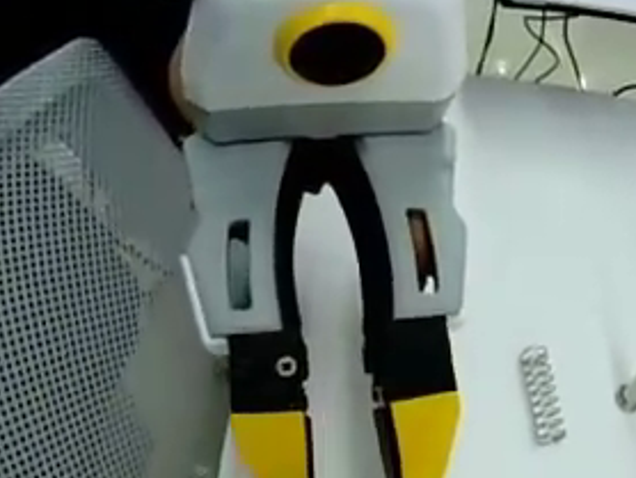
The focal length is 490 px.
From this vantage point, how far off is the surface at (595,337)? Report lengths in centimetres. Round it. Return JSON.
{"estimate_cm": 25}
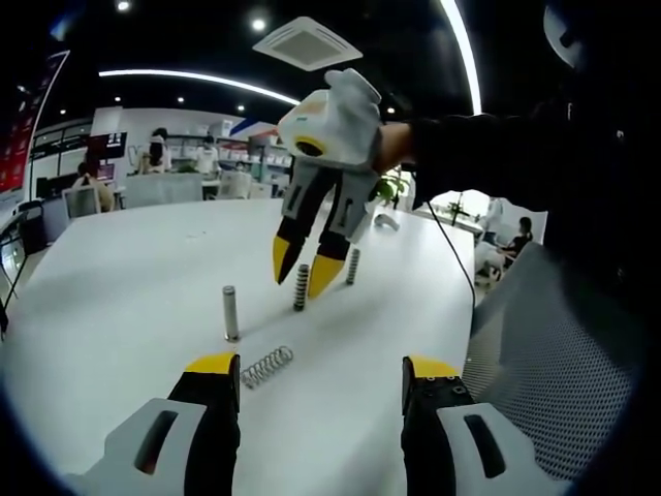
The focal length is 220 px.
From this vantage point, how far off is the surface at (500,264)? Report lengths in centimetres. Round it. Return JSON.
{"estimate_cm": 257}
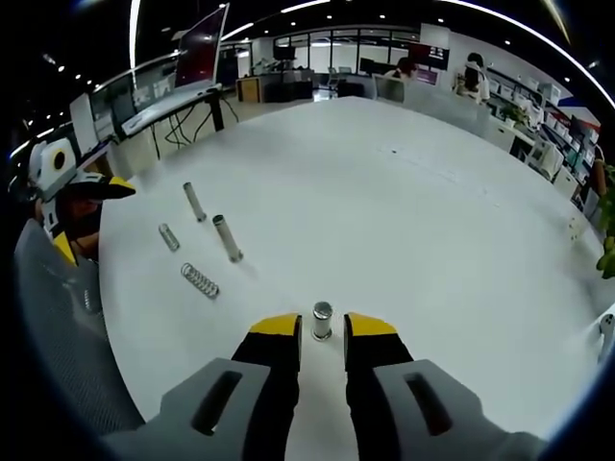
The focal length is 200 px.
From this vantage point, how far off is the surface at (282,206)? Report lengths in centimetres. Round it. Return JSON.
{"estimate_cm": 27}
